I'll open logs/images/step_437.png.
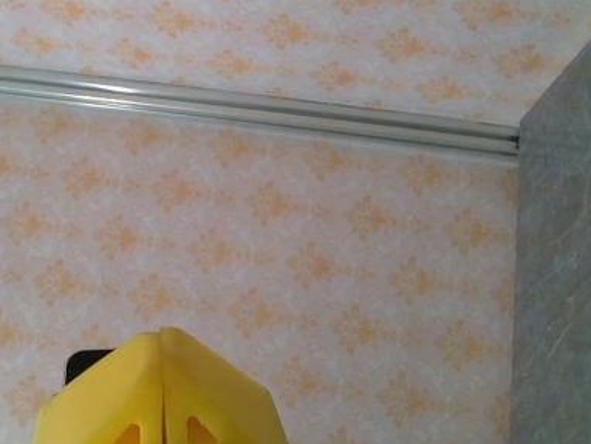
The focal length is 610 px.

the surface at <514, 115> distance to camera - 29.9 inches
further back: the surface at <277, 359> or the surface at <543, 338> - the surface at <277, 359>
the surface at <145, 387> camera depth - 3.8 inches
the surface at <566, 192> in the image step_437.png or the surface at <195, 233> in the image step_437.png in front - the surface at <566, 192> in the image step_437.png
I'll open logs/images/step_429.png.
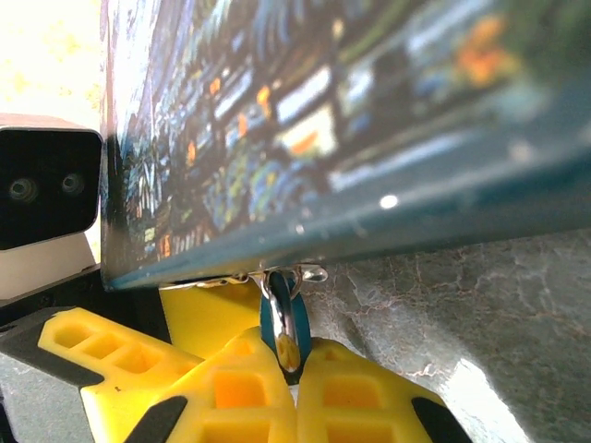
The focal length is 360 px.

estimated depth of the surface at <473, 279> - 3.6 inches
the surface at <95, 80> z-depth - 22.7 inches
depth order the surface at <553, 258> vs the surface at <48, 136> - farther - the surface at <48, 136>
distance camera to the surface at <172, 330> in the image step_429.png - 6.2 inches
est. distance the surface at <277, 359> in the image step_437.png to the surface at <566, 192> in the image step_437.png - 13.7 inches
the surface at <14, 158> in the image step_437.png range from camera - 30.1 inches
